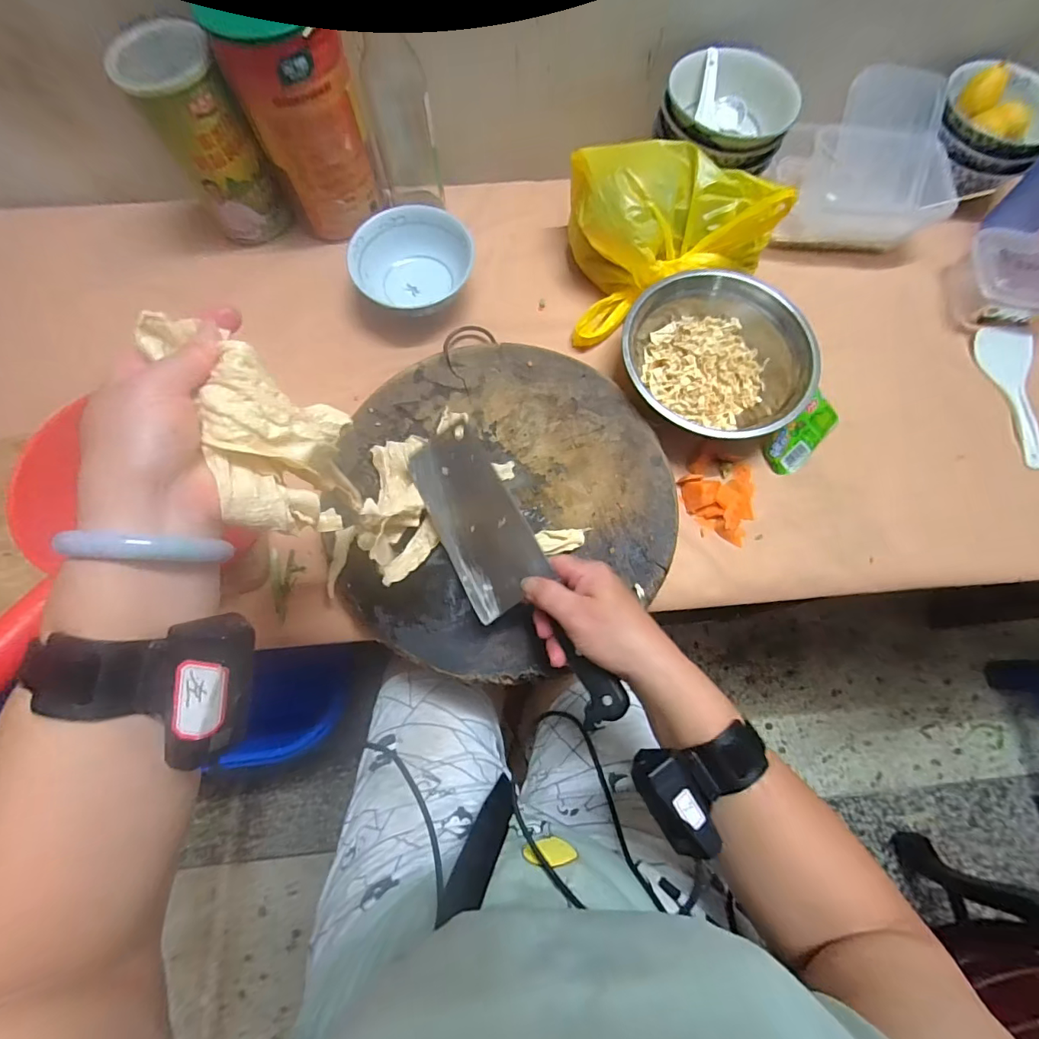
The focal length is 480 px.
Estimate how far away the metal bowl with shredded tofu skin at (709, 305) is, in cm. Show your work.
Edges: (621, 355), (821, 355)
Actual size ≈ 22.7 cm
Apparent size = 821 − 621 = 200 px
Distance from the camera = focal length × actual size / apparent size = 480 × 22.7 / 200 = 54.5 cm
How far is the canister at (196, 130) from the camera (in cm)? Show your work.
Edges: (131, 25), (285, 230)
Actual size ≈ 30.0 cm
Apparent size = √((285 − 131)² + (230 − 25)²) = 256 px
Distance from the camera = focal length × actual size / apparent size = 480 × 30.0 / 256 = 56.2 cm
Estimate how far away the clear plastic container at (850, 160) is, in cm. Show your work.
Edges: (765, 173), (952, 173)
Actual size ≈ 23.4 cm
Apparent size = 952 − 765 = 187 px
Distance from the camera = focal length × actual size / apparent size = 480 × 23.4 / 187 = 60.1 cm
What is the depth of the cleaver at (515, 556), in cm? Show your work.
Edges: (428, 441), (595, 728)
Actual size ≈ 29.5 cm
Apparent size = √((595 − 428)² + (728 − 441)²) = 332 px
Distance from the camera = focal length × actual size / apparent size = 480 × 29.5 / 332 = 42.7 cm
